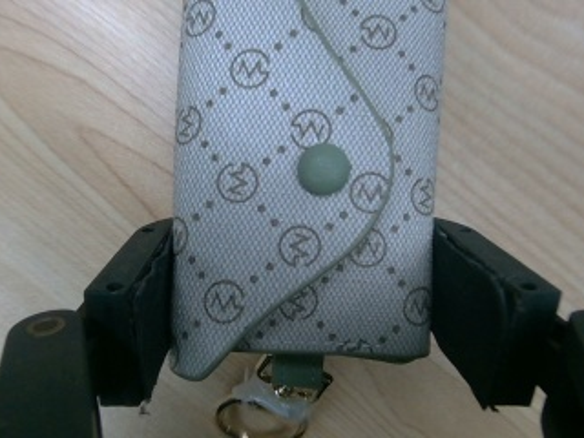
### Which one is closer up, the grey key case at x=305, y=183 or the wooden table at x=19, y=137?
The grey key case

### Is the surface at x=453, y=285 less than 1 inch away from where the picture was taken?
No

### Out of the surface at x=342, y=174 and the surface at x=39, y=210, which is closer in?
The surface at x=342, y=174

